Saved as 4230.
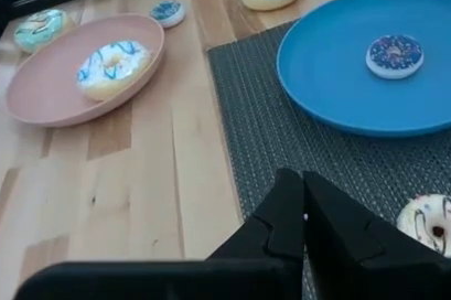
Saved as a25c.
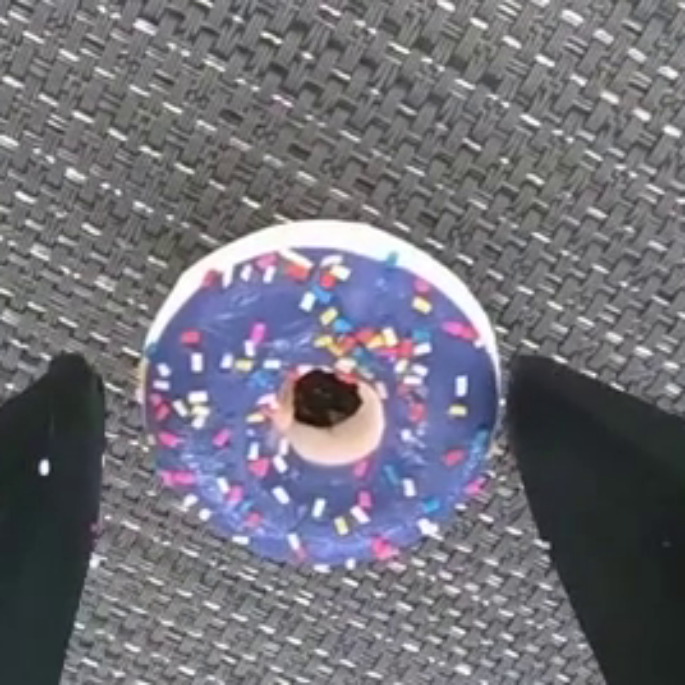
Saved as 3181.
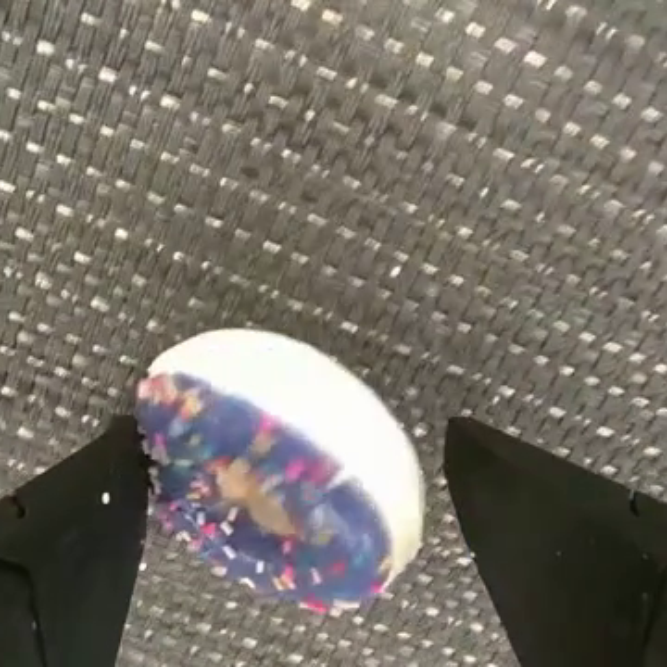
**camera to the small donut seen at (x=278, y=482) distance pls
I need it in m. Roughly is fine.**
0.09m

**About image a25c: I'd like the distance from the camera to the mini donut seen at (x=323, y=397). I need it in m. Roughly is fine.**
0.12m

